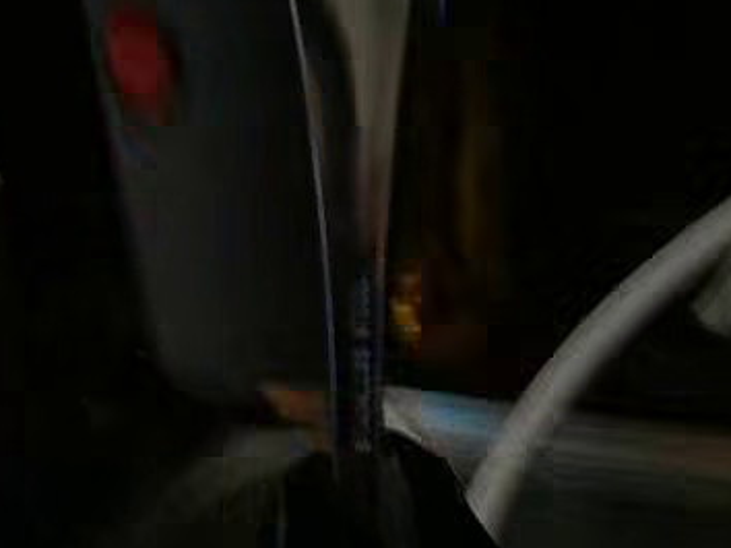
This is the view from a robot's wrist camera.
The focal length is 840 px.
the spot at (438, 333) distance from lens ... 41.1 centimeters.
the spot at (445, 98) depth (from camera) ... 36.3 centimeters.
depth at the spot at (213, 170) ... 34.5 centimeters.
